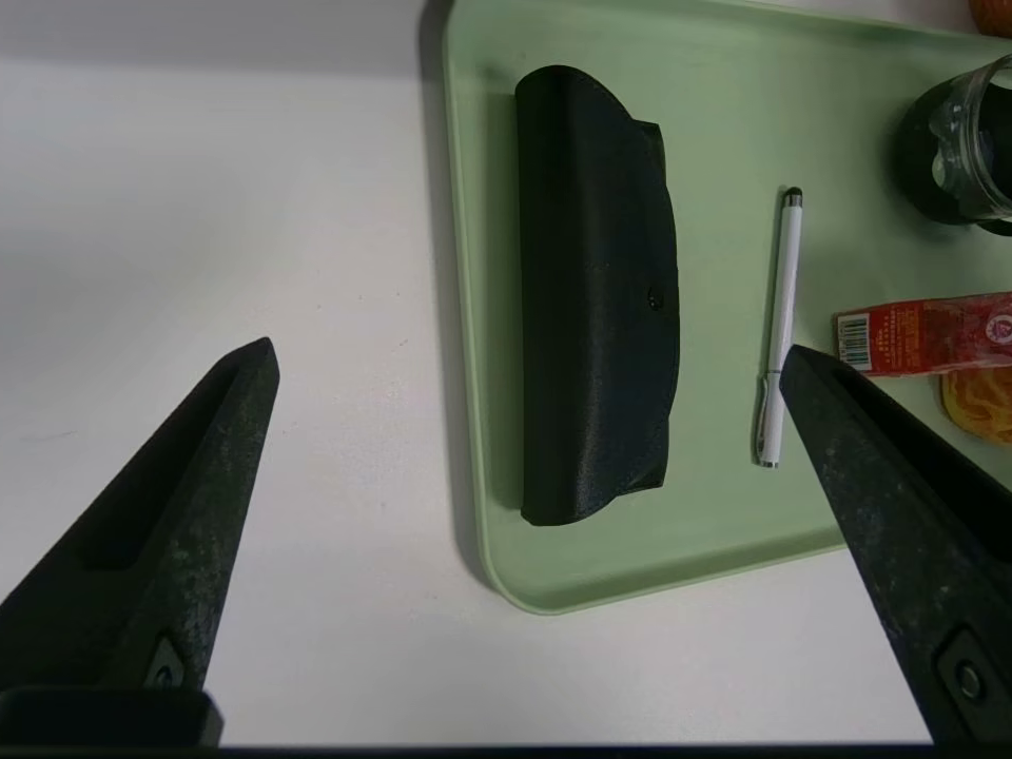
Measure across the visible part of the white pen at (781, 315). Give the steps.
Actual size ≈ 13.9 cm
Opposite edges: (766, 467), (795, 187)
Size in pixels = sqrt((795 - 766)^2 + (467 - 187)^2) = 281 px
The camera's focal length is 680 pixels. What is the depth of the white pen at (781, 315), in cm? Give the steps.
Depth = focal length * actual size / size in pixels = 680 * 13.9 / 281 = 33.6 cm
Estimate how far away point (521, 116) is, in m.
0.271
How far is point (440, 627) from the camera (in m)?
0.279
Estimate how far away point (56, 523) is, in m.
0.231
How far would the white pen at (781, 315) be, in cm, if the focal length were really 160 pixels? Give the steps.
Depth = focal length * actual size / size in pixels = 160 * 13.9 / 281 = 7.9 cm
